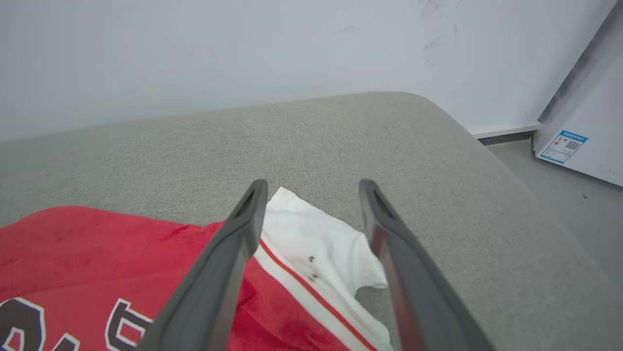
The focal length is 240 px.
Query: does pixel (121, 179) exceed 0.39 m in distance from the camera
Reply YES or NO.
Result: NO
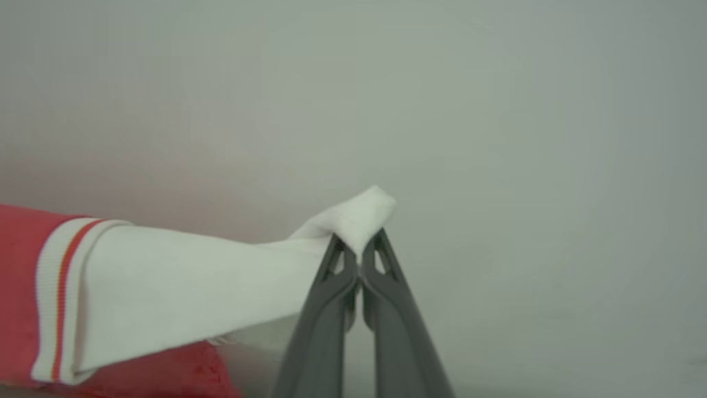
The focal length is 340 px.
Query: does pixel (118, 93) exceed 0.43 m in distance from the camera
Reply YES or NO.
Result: NO
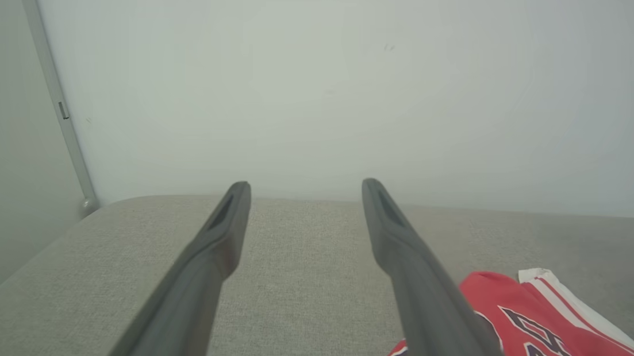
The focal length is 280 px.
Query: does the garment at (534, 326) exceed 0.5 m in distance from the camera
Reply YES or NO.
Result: NO
